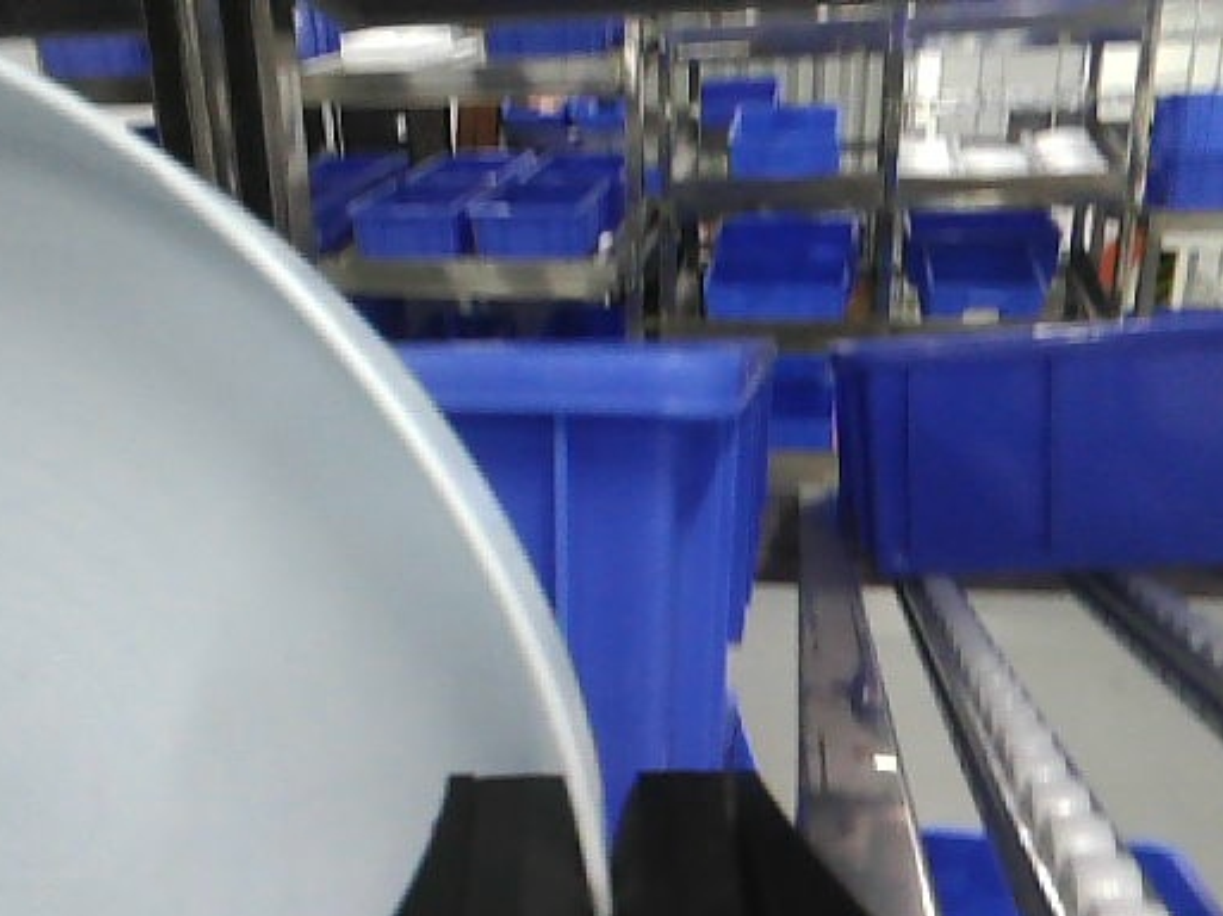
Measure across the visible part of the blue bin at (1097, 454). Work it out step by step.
Actual span ≈ 17.7 cm
Edges: (1094, 325), (1101, 566)
Span in the image = √((1101 − 1094)² + (566 − 325)²) = 241 px
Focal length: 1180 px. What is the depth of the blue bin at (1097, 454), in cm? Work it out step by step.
Distance = focal length × actual span ÷ span in the image = 1180 × 17.7 ÷ 241 = 86.7 cm
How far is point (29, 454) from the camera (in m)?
0.151
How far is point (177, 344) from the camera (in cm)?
13.7
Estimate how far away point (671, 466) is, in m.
0.288
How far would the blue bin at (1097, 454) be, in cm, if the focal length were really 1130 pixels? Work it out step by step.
Distance = focal length × actual span ÷ span in the image = 1130 × 17.7 ÷ 241 = 83.0 cm
